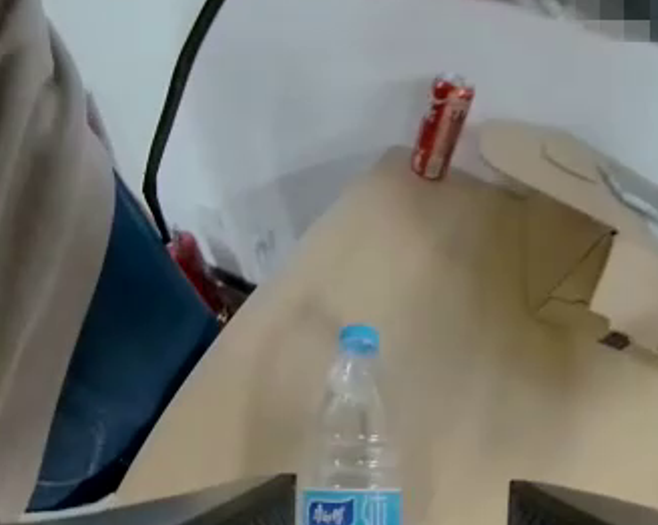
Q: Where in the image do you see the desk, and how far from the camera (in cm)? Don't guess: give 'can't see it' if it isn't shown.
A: x=436, y=293, 31.5 centimeters
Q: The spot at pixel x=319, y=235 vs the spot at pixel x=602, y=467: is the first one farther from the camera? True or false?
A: True
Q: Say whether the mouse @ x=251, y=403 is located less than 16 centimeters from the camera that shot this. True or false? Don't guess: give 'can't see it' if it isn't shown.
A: can't see it
